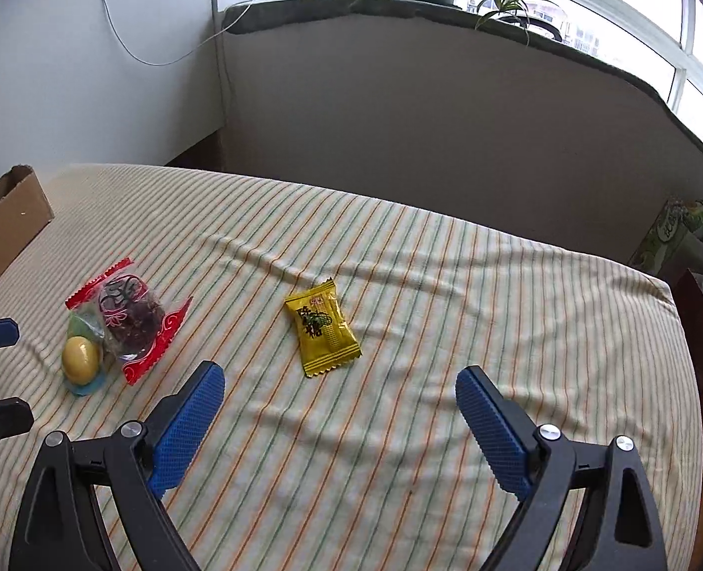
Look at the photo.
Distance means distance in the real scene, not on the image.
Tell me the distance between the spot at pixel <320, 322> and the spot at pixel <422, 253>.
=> 8.4 cm
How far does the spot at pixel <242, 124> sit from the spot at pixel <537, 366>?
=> 76.2 cm
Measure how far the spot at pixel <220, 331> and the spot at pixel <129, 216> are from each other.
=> 15.7 cm
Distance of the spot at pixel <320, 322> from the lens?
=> 14.5 cm
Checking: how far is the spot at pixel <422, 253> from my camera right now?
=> 19.0 cm
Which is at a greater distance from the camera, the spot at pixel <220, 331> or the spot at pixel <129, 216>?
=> the spot at pixel <129, 216>
